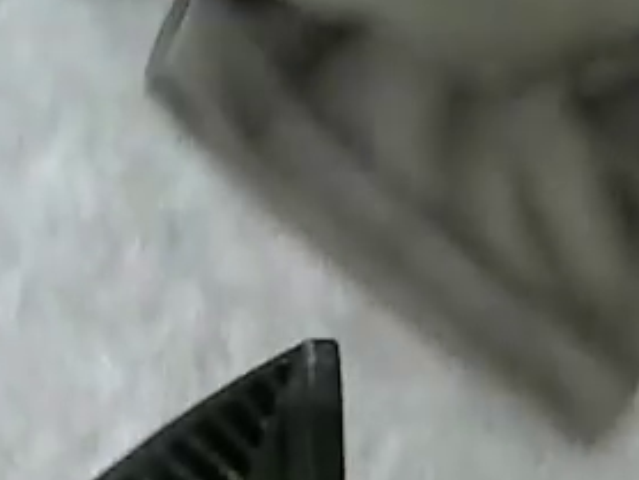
Range to pixel x=486, y=476?
(A) 4.9 in (B) 8.3 in (C) 2.9 in (D) 1.7 in
(B) 8.3 in
Say the depth of pixel x=148, y=345.
(A) 8.4 in (B) 4.4 in
(A) 8.4 in
If I'm looking through this camera, how far away is pixel x=203, y=288?
(A) 3.7 in (B) 8.3 in (C) 5.5 in (D) 2.4 in
(B) 8.3 in
what is distance of pixel x=412, y=86 to the camera
(A) 22.4 in (B) 4.6 in (C) 13.2 in (D) 7.8 in
(D) 7.8 in
depth from camera for pixel x=610, y=104
(A) 5.2 in (B) 7.8 in
(B) 7.8 in
How far back from the lens is pixel x=74, y=228?
(A) 2.3 in (B) 4.4 in (C) 8.3 in (D) 15.8 in
(C) 8.3 in
Along the viewing direction, how far away is pixel x=42, y=120?
(A) 3.1 in (B) 1.9 in (C) 8.2 in (D) 5.0 in
(C) 8.2 in
Pixel x=412, y=86 and pixel x=610, y=104: distance?
(A) 0.7 in (B) 0.3 in (C) 1.5 in
(C) 1.5 in
